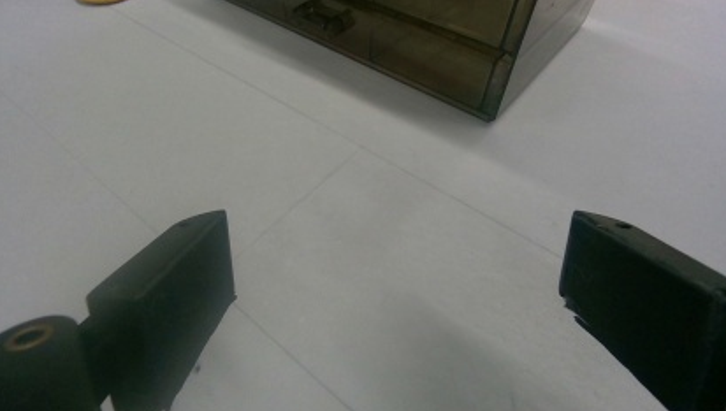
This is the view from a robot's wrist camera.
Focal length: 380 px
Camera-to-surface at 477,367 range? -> 12.7 cm
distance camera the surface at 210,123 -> 19.9 cm
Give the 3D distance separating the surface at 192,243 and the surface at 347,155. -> 11.7 cm
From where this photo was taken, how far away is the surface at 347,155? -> 18.5 cm
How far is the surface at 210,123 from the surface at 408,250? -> 12.4 cm
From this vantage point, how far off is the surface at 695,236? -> 16.0 cm
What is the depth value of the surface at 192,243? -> 7.5 cm
